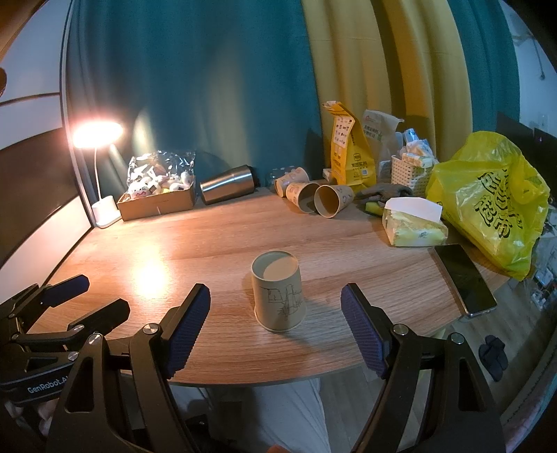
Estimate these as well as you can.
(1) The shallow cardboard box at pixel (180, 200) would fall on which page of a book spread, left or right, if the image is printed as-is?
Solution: left
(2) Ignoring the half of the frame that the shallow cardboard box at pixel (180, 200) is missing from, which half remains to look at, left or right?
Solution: left
